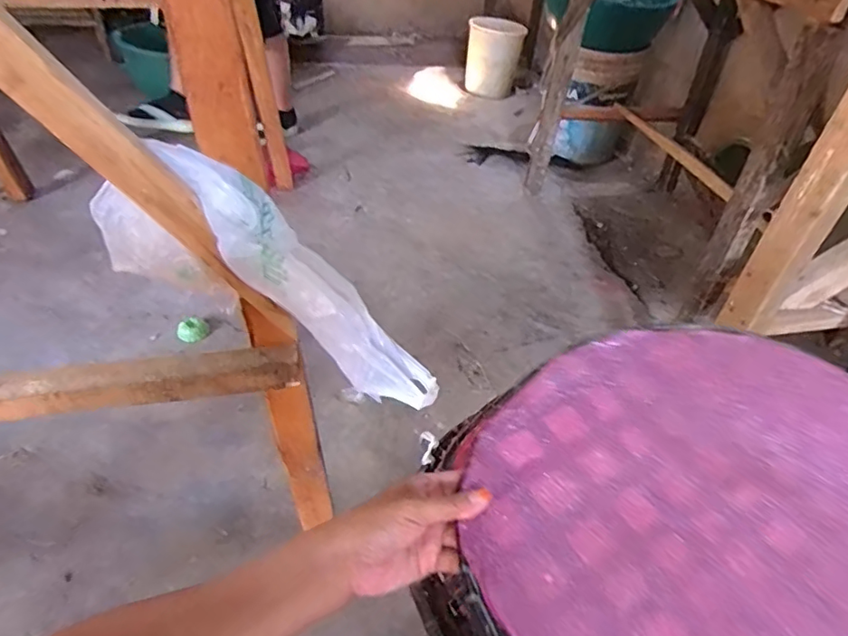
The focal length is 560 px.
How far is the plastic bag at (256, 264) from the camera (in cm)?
40.1
